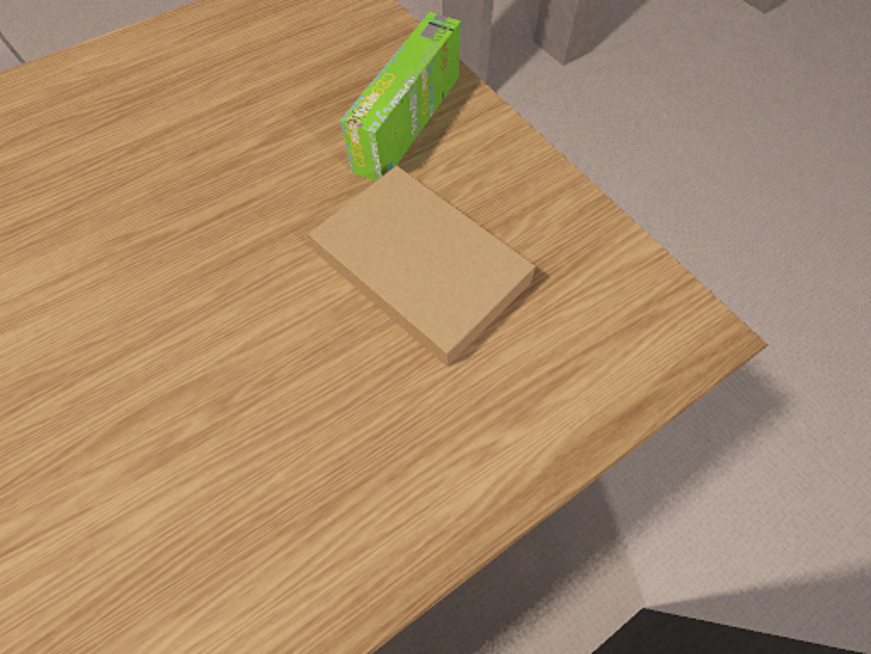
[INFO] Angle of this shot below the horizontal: 64 deg
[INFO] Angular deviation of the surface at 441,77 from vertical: 0 deg
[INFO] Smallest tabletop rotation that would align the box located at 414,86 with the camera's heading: 28 deg
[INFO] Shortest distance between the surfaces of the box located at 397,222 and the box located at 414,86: 1.2 centimeters
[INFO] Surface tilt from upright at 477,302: 90 deg
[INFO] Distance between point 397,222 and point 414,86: 13.3 centimeters
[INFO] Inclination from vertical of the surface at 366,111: 90 deg
